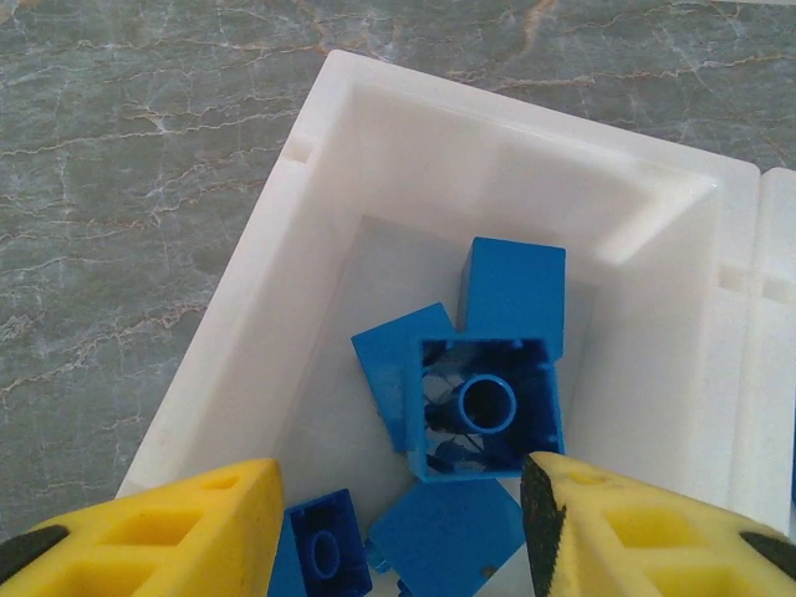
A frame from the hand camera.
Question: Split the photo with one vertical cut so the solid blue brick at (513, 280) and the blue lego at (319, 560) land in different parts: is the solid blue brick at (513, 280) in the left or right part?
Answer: right

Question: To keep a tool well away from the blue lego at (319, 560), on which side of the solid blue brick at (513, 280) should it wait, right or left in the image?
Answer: right

